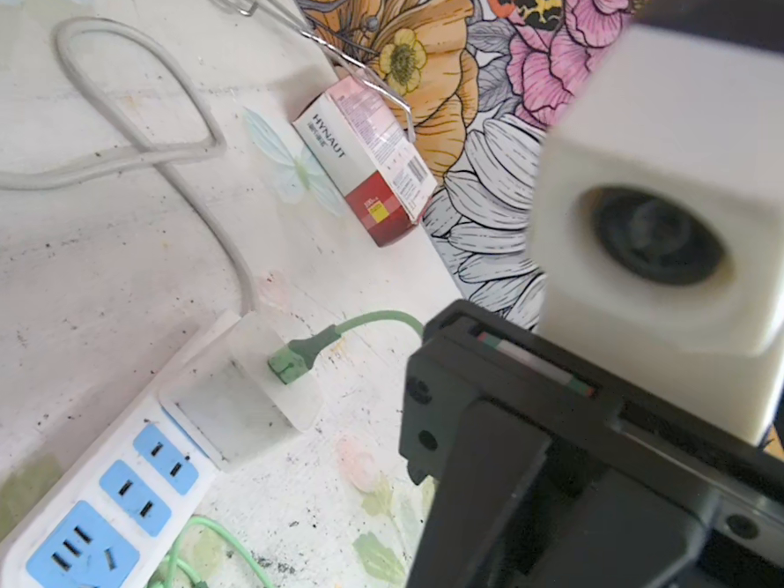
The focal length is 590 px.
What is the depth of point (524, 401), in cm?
13.2
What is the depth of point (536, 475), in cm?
12.5
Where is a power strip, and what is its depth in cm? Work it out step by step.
Location: (60, 581)
Opposite edges: (74, 465), (167, 550)
Size in pixels = sqrt((167 - 74)^2 + (550 - 465)^2) = 126 px
True size ≈ 5.2 cm
Depth = focal length * true size / size in pixels = 590 * 5.2 / 126 = 24.3 cm
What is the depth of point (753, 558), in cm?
12.9
